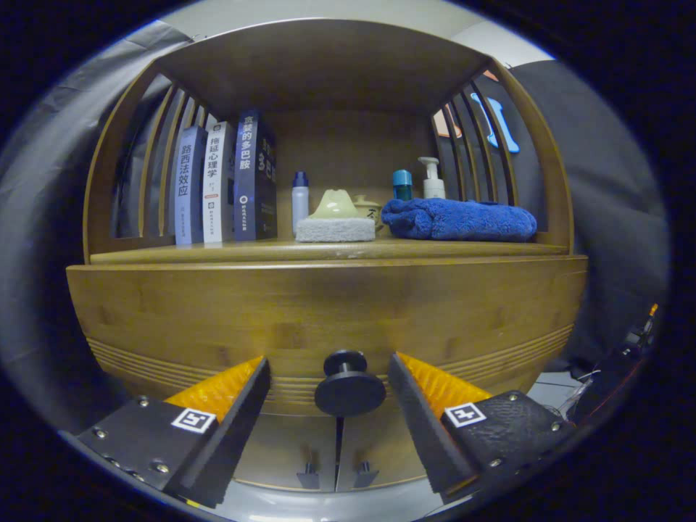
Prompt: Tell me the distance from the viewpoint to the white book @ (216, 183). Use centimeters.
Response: It's 31.7 centimeters away.

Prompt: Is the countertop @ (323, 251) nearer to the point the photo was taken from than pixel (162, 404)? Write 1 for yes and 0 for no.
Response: 0

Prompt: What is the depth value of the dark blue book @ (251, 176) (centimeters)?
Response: I'd say 32.1 centimeters.

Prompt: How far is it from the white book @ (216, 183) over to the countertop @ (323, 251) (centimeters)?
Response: Around 29.3 centimeters, point to point.

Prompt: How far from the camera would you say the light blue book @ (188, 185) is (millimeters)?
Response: Depth: 299 millimeters.

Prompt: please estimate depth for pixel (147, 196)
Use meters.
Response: About 0.231 meters.

